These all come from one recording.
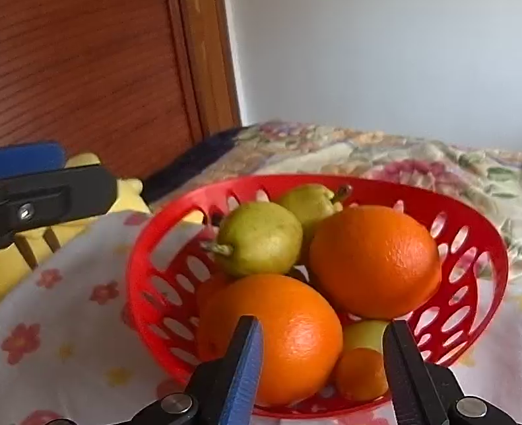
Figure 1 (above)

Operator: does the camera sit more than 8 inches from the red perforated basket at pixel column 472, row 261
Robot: Yes.
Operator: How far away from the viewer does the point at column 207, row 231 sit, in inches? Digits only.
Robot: 13.2
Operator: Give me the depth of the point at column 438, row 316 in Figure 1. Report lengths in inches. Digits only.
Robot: 10.1
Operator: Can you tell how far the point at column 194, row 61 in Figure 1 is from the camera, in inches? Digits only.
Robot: 47.9
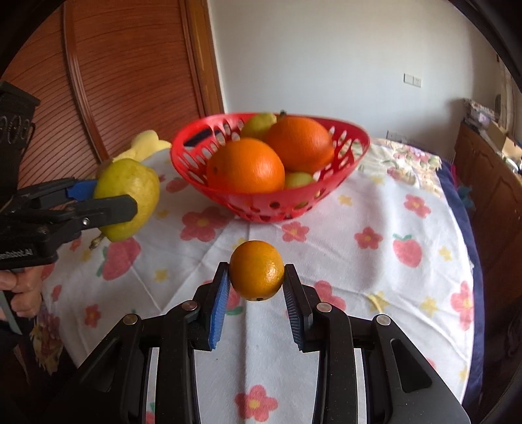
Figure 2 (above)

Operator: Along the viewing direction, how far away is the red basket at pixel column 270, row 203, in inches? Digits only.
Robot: 6.9
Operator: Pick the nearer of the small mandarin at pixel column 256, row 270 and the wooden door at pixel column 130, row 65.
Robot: small mandarin
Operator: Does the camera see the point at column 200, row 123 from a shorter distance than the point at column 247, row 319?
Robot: No.
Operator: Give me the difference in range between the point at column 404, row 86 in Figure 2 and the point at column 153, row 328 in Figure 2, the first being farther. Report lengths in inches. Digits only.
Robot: 40.6
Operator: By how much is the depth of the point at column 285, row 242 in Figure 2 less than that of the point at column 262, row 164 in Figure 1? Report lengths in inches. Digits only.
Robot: 36.0
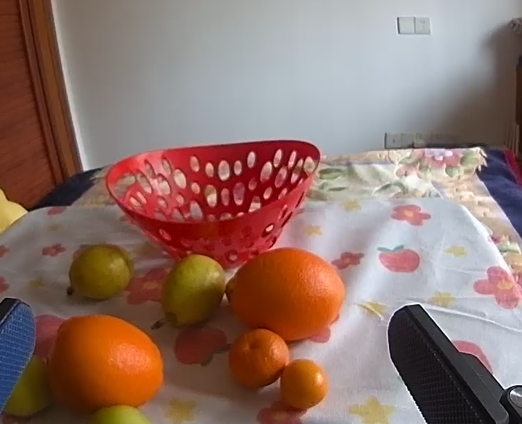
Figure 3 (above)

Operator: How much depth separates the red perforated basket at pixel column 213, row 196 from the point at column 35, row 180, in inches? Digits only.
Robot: 26.7
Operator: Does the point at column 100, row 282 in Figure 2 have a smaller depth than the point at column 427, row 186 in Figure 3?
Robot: Yes.
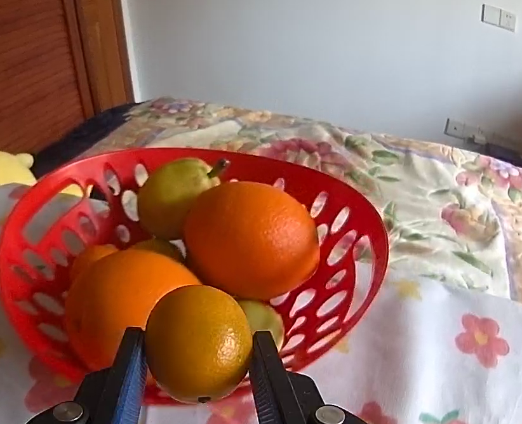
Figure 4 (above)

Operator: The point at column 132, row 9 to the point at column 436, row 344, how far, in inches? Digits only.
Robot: 87.4
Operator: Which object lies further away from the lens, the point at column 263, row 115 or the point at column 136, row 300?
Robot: point at column 263, row 115
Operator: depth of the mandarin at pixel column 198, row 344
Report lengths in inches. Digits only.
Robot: 3.9
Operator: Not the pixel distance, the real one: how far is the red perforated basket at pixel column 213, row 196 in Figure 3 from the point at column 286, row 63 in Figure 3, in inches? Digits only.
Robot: 65.9
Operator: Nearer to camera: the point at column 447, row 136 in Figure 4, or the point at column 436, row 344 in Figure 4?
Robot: point at column 436, row 344 in Figure 4
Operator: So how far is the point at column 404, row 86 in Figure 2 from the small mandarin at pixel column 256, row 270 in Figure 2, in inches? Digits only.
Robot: 78.5
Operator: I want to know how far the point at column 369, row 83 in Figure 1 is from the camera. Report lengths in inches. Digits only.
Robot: 75.5
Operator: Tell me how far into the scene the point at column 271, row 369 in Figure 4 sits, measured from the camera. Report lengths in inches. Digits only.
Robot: 3.8
